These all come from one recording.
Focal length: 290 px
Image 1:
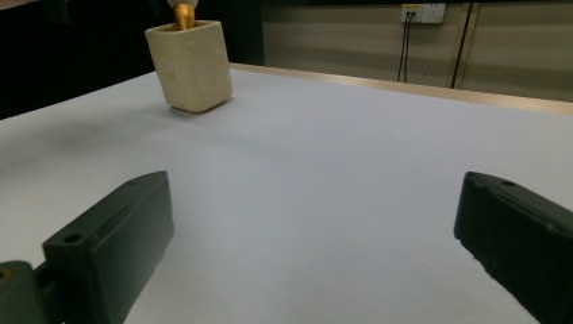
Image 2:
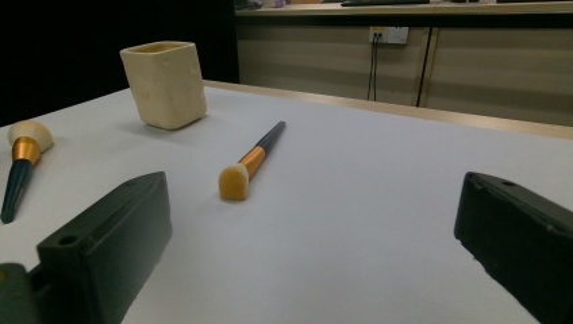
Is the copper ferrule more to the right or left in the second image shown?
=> left
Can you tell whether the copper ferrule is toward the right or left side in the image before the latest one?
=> left
